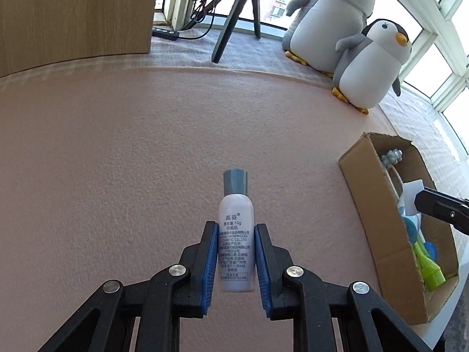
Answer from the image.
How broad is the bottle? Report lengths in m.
0.02
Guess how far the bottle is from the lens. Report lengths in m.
0.11
